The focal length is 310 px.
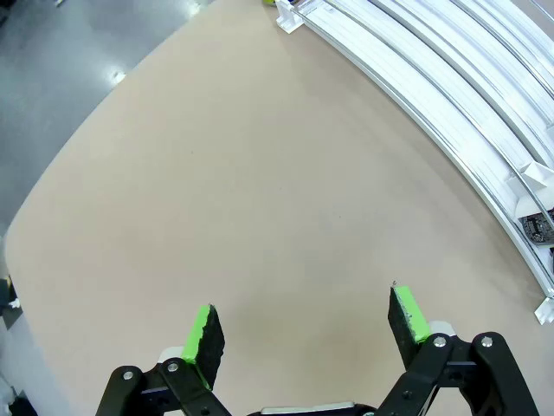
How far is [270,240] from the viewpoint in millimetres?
254

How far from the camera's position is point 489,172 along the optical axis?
0.706 feet

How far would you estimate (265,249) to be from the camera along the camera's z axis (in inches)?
10.02

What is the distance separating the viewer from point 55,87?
155.7 cm

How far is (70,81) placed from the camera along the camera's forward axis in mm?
1526

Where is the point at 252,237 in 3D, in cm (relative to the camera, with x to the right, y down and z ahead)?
(-2.0, 2.2, 25.8)

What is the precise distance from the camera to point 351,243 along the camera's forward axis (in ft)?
0.790

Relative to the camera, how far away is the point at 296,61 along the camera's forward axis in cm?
26.8

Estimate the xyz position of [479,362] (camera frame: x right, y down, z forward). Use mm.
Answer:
(68, 51, 81)

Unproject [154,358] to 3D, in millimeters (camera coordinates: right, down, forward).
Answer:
(-118, 143, 265)

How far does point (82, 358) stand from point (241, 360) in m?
0.201

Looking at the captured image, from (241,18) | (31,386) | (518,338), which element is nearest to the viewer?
(518,338)

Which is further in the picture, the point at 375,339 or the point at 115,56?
the point at 115,56

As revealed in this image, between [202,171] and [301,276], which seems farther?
[202,171]

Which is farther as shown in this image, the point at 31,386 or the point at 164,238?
the point at 31,386

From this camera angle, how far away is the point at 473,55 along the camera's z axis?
22.9 cm

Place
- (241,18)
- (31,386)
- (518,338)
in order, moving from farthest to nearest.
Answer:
(31,386)
(241,18)
(518,338)

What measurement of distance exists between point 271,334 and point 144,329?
12.7 cm

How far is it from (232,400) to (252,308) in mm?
92

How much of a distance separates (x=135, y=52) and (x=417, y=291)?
174.7 centimetres

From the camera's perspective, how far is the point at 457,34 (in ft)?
0.767

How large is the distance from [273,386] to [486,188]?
0.795 feet

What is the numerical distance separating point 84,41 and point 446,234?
2229 millimetres
